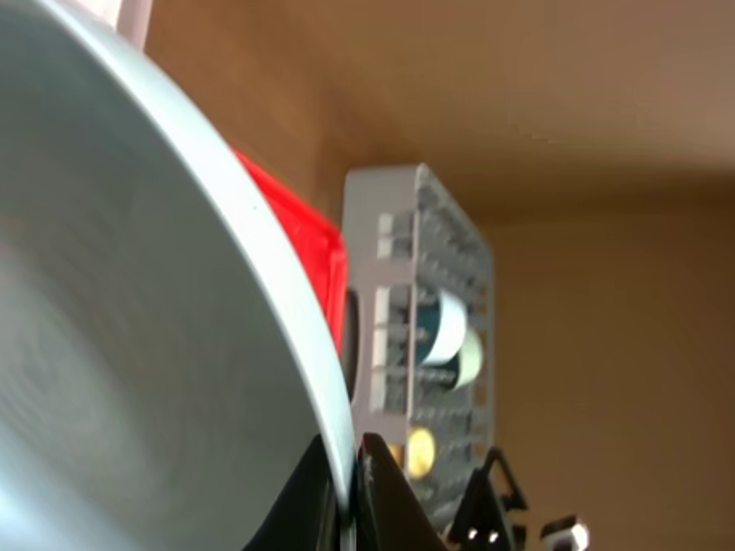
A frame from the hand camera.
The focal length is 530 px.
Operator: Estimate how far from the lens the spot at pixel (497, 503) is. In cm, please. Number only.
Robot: 53.9
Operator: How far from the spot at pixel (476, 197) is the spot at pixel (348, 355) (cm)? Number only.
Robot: 58.0
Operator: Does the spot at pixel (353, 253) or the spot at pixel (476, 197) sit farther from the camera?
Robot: spot at pixel (476, 197)
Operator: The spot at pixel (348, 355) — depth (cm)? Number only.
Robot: 65.4
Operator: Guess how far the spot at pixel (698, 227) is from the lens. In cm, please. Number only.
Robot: 104.4
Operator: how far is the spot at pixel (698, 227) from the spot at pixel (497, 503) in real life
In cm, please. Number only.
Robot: 79.7
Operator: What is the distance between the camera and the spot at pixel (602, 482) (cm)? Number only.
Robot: 104.4
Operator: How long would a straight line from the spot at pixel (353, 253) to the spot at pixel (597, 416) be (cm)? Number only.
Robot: 70.0
